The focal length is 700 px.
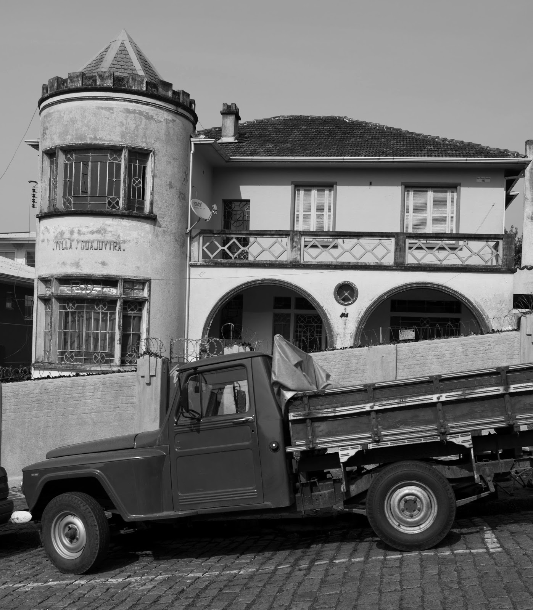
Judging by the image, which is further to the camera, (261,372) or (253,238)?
(253,238)

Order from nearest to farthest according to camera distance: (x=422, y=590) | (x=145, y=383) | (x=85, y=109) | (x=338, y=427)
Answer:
1. (x=422, y=590)
2. (x=338, y=427)
3. (x=145, y=383)
4. (x=85, y=109)

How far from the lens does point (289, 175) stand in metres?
19.0

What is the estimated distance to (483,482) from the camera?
685cm

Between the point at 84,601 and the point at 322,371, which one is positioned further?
the point at 322,371

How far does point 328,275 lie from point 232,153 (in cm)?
464

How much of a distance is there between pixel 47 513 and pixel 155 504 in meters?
1.17

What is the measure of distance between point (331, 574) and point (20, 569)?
350cm

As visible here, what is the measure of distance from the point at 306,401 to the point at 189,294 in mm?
10348

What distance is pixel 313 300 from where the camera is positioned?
1670cm

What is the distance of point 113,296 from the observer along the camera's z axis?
51.0ft

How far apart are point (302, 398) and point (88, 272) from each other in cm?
975

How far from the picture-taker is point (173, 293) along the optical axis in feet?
53.8

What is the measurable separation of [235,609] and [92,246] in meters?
11.1

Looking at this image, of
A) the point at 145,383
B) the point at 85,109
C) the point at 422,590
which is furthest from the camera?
the point at 85,109

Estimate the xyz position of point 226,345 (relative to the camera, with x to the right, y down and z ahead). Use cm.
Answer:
(-97, 100, 1712)

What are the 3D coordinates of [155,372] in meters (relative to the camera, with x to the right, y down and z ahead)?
(-1.93, 1.17, 12.15)

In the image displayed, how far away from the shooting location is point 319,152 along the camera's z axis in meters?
18.4

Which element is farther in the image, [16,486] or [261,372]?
[16,486]

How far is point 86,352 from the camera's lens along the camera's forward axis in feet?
50.5

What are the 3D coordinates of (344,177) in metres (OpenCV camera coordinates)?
(2.09, -3.40, 18.72)

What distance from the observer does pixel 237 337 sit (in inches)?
774

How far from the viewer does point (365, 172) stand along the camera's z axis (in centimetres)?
1862
